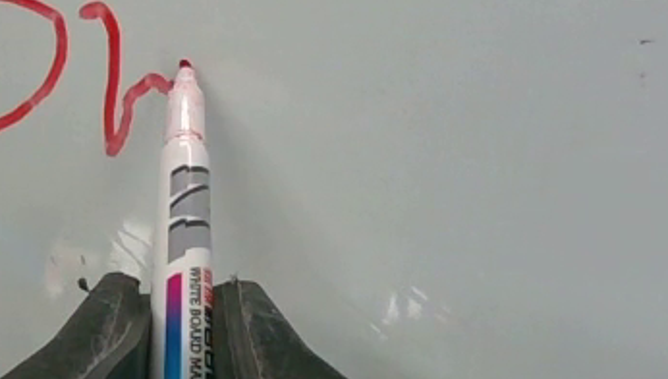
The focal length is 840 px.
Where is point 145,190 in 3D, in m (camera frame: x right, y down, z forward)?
(-0.046, 0.000, 0.198)

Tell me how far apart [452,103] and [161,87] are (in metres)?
0.065

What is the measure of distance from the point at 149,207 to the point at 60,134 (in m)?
0.028

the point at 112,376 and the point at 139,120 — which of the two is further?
the point at 139,120

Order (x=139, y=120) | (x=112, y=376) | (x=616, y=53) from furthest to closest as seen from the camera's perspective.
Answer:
(x=139, y=120) → (x=616, y=53) → (x=112, y=376)

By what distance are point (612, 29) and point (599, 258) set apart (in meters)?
0.047

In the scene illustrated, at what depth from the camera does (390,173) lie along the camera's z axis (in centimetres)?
18.6

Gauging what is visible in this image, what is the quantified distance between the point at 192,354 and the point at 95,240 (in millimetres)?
92

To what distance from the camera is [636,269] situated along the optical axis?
184mm

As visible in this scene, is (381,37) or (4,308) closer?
(381,37)

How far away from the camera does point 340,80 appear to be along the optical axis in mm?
183

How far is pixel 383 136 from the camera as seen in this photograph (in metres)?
0.185

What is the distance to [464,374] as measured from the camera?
196 mm

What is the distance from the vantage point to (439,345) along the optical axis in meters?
0.195

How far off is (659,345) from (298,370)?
11.6 centimetres

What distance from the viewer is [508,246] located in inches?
7.34

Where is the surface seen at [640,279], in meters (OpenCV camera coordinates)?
(0.062, 0.019, 0.184)

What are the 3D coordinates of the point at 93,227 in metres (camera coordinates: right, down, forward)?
(-0.060, 0.009, 0.203)

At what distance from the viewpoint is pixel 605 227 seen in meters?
0.182

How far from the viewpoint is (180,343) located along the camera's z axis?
4.78 inches

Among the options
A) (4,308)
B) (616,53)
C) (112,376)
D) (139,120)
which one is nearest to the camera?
(112,376)
